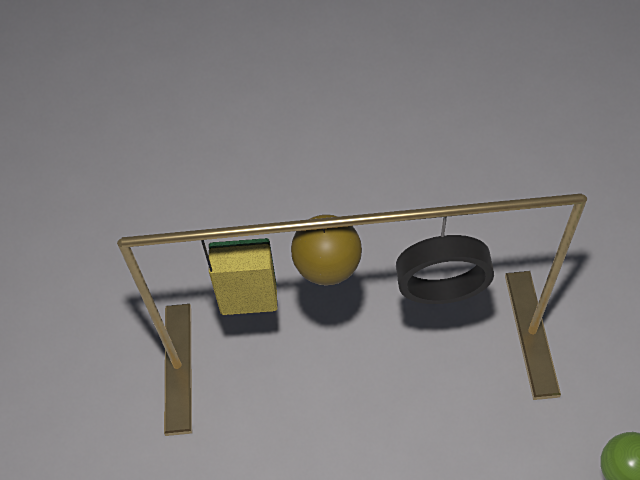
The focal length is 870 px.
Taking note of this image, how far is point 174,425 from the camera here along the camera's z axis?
3.164 feet

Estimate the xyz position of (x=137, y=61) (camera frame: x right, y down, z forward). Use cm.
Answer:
(-26.8, -26.2, 127.5)

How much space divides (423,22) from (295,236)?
1.991ft

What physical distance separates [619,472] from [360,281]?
1.194 ft

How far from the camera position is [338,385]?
0.994 metres

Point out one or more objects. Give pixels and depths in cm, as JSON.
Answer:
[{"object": "ball", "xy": [326, 253], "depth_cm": 78.6}]

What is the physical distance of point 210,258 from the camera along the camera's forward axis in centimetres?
83.6

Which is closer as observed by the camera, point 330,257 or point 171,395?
point 330,257

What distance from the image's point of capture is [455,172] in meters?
1.145

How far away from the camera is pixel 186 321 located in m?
1.032

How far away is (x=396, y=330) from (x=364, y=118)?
326 mm

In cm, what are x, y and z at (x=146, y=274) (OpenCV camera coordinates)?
(-21.6, 4.3, 108.3)

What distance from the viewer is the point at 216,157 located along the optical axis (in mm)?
1175

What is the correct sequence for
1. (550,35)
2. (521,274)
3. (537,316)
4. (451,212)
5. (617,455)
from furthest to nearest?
(550,35) > (521,274) > (537,316) > (617,455) > (451,212)

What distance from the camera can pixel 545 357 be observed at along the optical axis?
3.243 ft

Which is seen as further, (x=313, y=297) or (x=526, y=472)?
(x=313, y=297)

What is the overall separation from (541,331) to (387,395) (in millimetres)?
194

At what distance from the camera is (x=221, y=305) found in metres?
0.886
